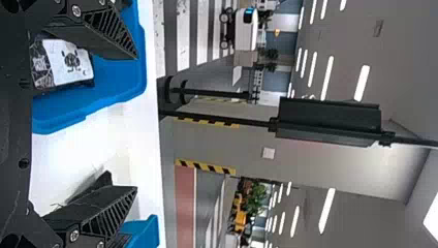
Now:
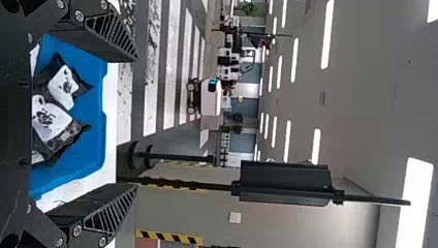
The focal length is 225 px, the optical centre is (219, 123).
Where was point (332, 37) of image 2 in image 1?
out of view
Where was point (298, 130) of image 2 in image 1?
[340, 68]
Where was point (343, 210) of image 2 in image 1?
[385, 151]
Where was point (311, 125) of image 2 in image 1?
[358, 61]
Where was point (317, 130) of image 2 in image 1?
[365, 67]
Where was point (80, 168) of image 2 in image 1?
[122, 91]
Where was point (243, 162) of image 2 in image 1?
[282, 98]
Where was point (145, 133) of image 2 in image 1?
[179, 68]
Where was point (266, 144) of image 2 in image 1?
[301, 82]
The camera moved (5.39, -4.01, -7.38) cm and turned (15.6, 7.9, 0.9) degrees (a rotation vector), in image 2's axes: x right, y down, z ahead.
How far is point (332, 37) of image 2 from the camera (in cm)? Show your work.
In image 1: out of view, so can't triangulate
Estimated depth: about 408.5 cm
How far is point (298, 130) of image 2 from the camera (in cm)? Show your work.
In image 1: (340, 68)
Lens distortion: small
With the camera's turn undone = (340, 68) rotated by (-15.6, -7.9, -0.9) degrees = (299, 130)
Disparity in x = 299 - 298 = 1 px, too small to triangulate
Estimated depth: about 570.6 cm
